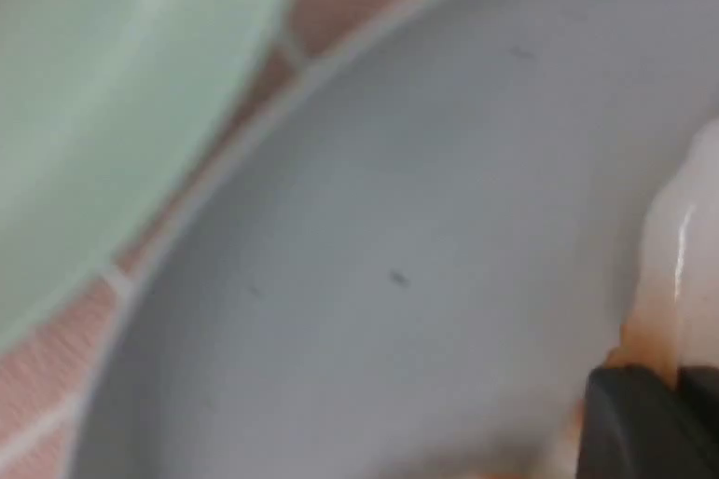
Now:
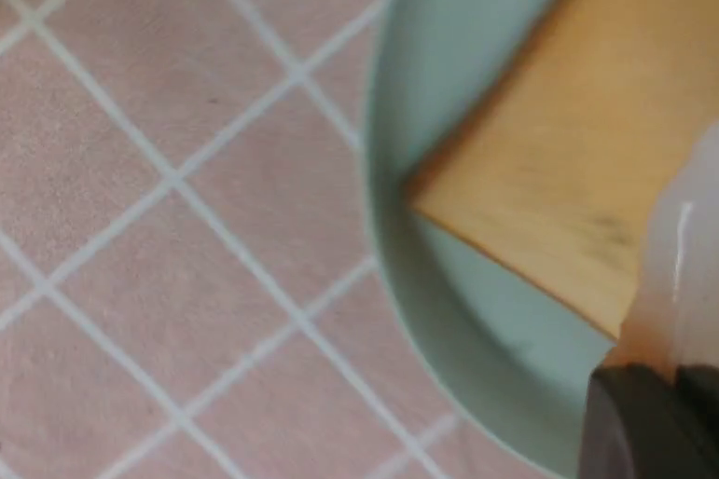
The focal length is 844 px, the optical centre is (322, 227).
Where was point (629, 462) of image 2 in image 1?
on the gripper
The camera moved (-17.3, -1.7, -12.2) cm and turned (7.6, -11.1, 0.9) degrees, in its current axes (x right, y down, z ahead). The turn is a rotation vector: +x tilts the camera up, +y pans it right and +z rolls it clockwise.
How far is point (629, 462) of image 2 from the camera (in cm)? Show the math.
Match in image 1: it moves with the camera, so can't triangulate
Depth by eye: about 8.0 cm
